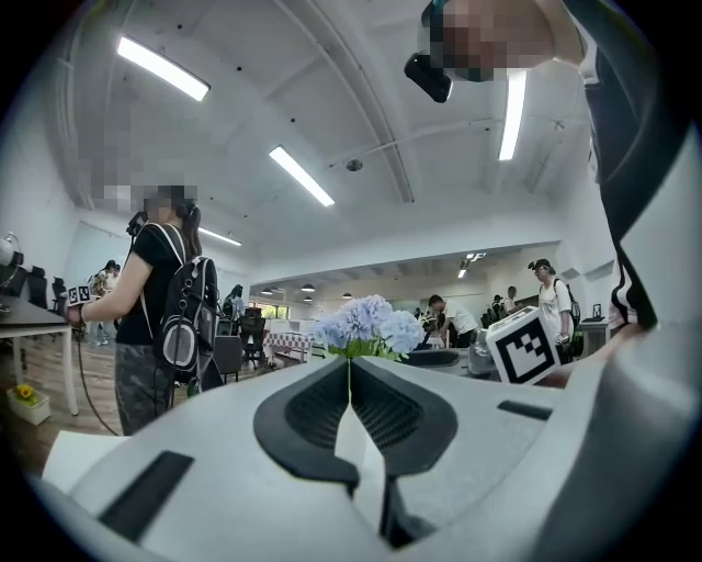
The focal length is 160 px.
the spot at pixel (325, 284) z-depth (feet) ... 19.7
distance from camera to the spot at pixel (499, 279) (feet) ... 13.8
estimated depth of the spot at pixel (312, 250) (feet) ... 14.0
